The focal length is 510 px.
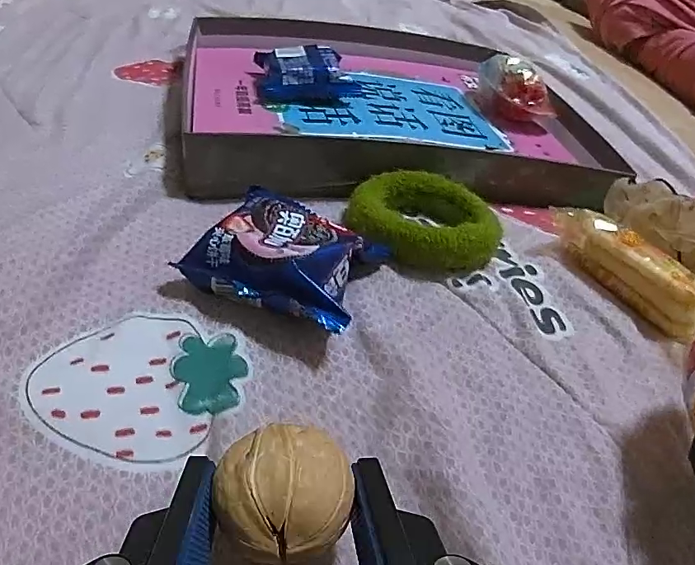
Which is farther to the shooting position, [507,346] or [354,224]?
[354,224]

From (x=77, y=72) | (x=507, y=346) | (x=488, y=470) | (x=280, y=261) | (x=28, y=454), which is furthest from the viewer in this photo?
(x=77, y=72)

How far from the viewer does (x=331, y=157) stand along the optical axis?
264mm

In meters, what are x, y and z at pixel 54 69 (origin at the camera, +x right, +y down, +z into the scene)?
(-0.230, -0.182, 0.339)

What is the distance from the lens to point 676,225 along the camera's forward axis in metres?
0.24

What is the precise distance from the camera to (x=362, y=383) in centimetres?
17.6

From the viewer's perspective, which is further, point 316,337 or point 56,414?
point 316,337

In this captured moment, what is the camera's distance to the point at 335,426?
0.16 metres

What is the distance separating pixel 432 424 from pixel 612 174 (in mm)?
244

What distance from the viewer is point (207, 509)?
0.330 feet

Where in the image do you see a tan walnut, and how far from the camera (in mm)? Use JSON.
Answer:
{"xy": [283, 492], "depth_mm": 98}

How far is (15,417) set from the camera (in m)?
0.13

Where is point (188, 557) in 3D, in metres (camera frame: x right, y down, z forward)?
(-0.029, 0.051, 0.081)

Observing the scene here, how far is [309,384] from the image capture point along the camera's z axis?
17.3cm

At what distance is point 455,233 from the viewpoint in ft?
0.76

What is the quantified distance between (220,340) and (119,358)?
0.04 metres

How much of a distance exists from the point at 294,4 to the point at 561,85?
12.60 inches

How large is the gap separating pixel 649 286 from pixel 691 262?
0.06 meters
